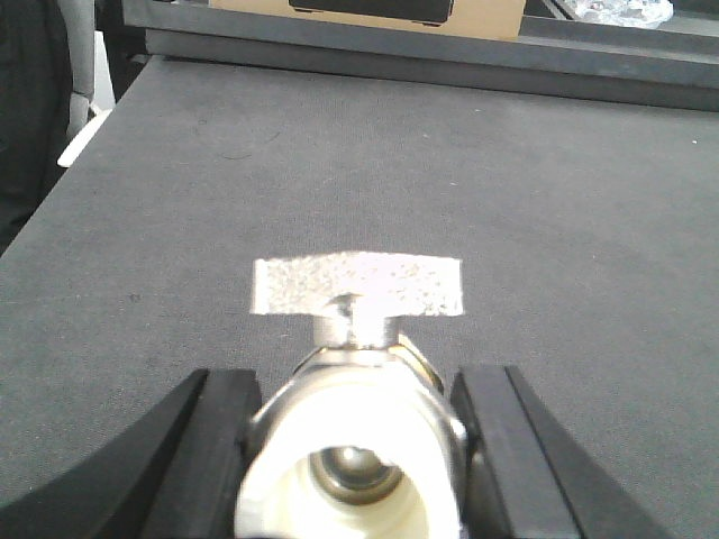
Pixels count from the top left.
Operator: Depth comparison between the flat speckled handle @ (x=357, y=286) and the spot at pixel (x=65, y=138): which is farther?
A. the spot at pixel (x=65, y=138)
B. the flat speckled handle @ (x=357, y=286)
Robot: A.
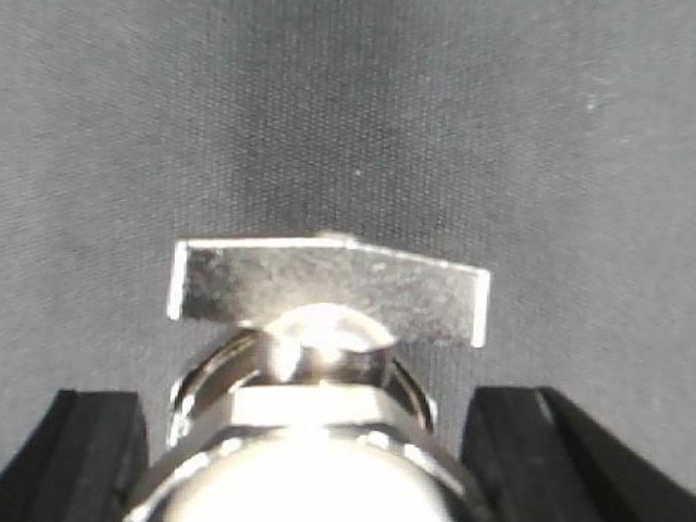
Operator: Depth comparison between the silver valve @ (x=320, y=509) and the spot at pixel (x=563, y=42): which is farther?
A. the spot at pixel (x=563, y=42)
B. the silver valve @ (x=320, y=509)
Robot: A.
